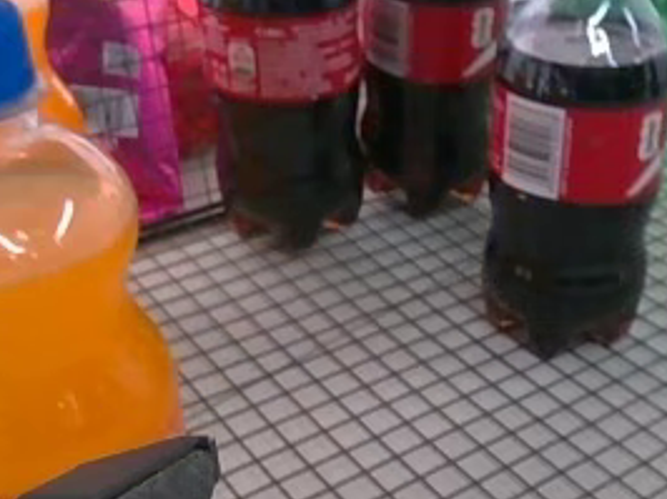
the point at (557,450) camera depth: 31.2 centimeters
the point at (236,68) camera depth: 37.8 centimeters
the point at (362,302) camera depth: 39.1 centimeters
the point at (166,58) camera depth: 48.2 centimeters
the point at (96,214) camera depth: 20.6 centimeters
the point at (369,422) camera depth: 33.1 centimeters
